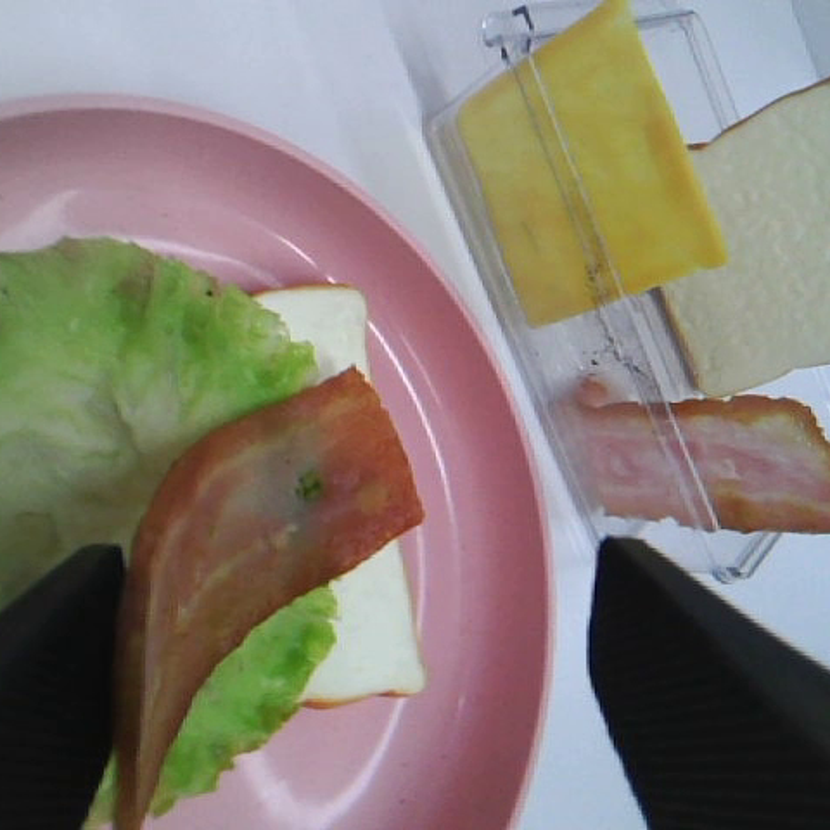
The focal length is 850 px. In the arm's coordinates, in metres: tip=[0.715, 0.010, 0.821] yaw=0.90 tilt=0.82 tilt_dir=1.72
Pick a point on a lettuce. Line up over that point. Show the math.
Lettuce: pixel (9, 414)
Spot straight below the gripper: (145, 583)
Error right in the picture ≈ -0.030 m
Error up in the picture ≈ 0.031 m
Picture right, in the arm's axes = (cos(yaw), sin(yaw)) = (cos(0.90), sin(0.90)) = (0.622, 0.783)
Picture up, in the arm's axes = (-sin(yaw), cos(yaw)) = (-0.783, 0.622)
Move = error right * picture right + error up * picture up = -0.030 * (0.622, 0.783) + 0.031 * (-0.783, 0.622) = (-0.043, -0.004) m
Goal = tip + move = (0.715, 0.010) + (-0.043, -0.004) = (0.672, 0.006) m
Length of the move = sqrt((-0.043)^2 + (-0.004)^2) = 0.043 m
Lined up before moving (within 0.02 m)? 0.043 >= 0.02, so no
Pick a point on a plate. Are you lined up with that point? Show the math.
Plate: pixel (185, 182)
Spot straight below the gripper: (145, 583)
Error right in the picture ≈ 0.009 m
Error up in the picture ≈ 0.094 m
Picture right, in the arm's axes = (cos(yaw), sin(yaw)) = (cos(0.90), sin(0.90)) = (0.622, 0.783)
Picture up, in the arm's axes = (-sin(yaw), cos(yaw)) = (-0.783, 0.622)
Move = error right * picture right + error up * picture up = 0.009 * (0.622, 0.783) + 0.094 * (-0.783, 0.622) = (-0.068, 0.066) m
Goal = tip + move = (0.715, 0.010) + (-0.068, 0.066) = (0.647, 0.076) m
Length of the move = sqrt((-0.068)^2 + 0.066^2) = 0.095 m
Lined up (within 0.02 m)? 0.095 >= 0.02, so no
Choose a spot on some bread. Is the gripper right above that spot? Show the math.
Bread: pixel (808, 182)
Spot straight below the gripper: (145, 583)
Error right in the picture ≈ 0.236 m
Error up in the picture ≈ 0.144 m
Picture right, in the arm's axes = (cos(yaw), sin(yaw)) = (cos(0.90), sin(0.90)) = (0.622, 0.783)
Picture up, in the arm's axes = (-sin(yaw), cos(yaw)) = (-0.783, 0.622)
Move = error right * picture right + error up * picture up = 0.236 * (0.622, 0.783) + 0.144 * (-0.783, 0.622) = (0.034, 0.274) m
Goal = tip + move = (0.715, 0.010) + (0.034, 0.274) = (0.749, 0.284) m
Length of the move = sqrt(0.034^2 + 0.274^2) = 0.276 m
Lined up (within 0.02 m)? 0.276 >= 0.02, so no
